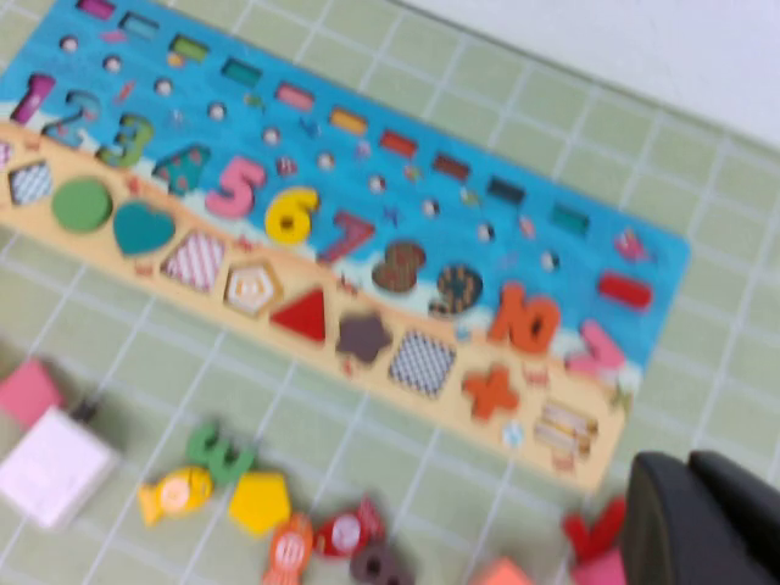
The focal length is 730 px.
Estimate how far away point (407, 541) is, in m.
0.443
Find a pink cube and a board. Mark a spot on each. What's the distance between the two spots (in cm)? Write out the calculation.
Pink cube: at (28, 390), depth ≈ 44.2 cm
Board: at (478, 295), depth ≈ 48.6 cm
Difference in the image plane ≈ 28.0 cm
Depth difference = 48.6 - 44.2 = 4.4 cm
Straight-line distance = sqrt(difference in the image plane^2 + depth difference^2) = sqrt(28.0^2 + 4.4^2) = 28.3 cm
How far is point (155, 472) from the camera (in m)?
0.446
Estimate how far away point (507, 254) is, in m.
0.497
